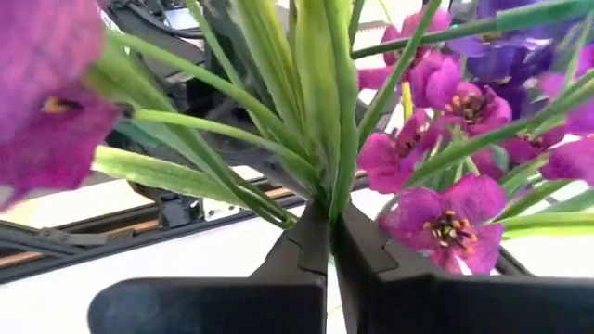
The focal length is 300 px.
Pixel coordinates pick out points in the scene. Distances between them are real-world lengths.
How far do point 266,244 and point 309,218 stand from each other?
12.87 inches

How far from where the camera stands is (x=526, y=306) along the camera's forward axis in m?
0.035

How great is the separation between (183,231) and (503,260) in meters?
0.405

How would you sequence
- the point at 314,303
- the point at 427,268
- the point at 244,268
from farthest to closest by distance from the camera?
the point at 244,268
the point at 427,268
the point at 314,303

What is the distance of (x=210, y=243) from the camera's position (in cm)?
40.6

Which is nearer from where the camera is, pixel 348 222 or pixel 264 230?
pixel 348 222

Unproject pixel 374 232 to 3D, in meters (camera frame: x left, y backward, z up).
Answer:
(-0.020, -0.078, -0.017)

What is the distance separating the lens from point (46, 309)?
34.9 centimetres

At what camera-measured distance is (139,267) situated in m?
0.383

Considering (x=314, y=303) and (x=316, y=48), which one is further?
(x=316, y=48)

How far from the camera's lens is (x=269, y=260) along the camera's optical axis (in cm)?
6.4

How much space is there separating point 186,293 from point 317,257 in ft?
0.118

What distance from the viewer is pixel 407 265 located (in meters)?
0.062

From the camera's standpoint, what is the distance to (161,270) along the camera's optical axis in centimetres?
37.7

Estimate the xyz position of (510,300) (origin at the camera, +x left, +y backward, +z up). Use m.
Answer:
(-0.025, -0.034, -0.015)

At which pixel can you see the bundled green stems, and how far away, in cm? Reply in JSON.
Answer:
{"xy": [319, 189], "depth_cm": 10.5}

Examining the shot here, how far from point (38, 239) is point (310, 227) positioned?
45.5 cm

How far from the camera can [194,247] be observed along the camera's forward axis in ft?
1.316
